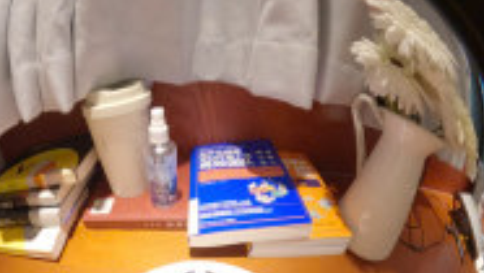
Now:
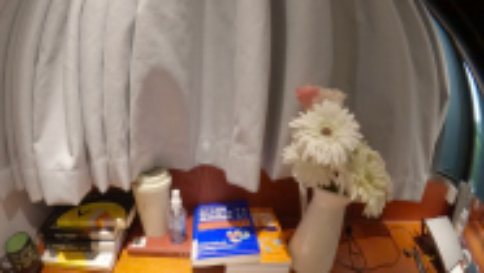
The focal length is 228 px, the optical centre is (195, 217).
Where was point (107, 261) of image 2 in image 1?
[52, 239]
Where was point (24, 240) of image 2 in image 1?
out of view
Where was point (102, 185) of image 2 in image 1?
[25, 109]
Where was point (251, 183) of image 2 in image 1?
[302, 91]
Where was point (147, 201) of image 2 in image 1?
[107, 132]
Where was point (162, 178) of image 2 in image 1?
[134, 90]
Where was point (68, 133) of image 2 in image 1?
out of view
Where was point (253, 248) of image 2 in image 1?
[298, 212]
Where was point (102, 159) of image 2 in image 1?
[27, 65]
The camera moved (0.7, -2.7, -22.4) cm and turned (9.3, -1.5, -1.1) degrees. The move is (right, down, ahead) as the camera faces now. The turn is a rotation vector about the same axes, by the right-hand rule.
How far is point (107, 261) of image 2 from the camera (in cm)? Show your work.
Same point in image 1: (52, 239)
Lens distortion: too large to triangulate
Depth ≈ 49.0 cm
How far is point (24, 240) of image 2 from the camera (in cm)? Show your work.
Same point in image 1: out of view, so can't triangulate
Depth ≈ 43.3 cm
